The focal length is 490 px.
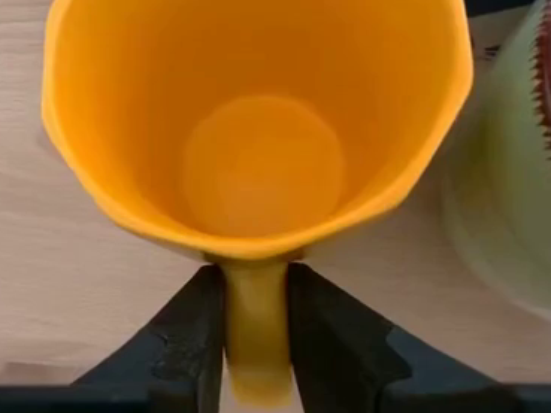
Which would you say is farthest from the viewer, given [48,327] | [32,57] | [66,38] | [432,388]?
[32,57]

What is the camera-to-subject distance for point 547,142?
90 mm

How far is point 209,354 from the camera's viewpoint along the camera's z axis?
75 mm

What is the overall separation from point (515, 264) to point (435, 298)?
0.230 ft

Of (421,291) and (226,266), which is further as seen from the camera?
(421,291)

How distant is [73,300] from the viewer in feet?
0.614

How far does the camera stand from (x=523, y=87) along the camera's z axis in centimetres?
9.7

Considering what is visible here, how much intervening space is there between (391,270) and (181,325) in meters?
0.135

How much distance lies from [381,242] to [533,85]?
4.32 inches

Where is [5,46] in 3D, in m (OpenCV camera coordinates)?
(-0.129, -0.077, 0.215)

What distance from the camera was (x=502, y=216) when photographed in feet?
0.387

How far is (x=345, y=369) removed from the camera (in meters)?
0.072

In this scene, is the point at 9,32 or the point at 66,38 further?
the point at 9,32

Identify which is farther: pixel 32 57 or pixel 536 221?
pixel 32 57

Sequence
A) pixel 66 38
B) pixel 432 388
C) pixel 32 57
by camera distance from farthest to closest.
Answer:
1. pixel 32 57
2. pixel 66 38
3. pixel 432 388

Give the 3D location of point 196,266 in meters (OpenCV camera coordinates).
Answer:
(-0.032, 0.024, 0.191)

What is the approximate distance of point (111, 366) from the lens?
61mm

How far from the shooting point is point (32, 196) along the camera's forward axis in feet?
0.647

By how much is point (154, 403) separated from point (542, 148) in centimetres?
8.3

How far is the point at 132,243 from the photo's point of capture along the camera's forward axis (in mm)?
193

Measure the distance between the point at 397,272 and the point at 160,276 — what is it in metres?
0.093

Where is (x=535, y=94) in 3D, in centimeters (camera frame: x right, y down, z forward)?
(4.6, -2.0, 9.2)

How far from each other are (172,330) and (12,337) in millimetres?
148
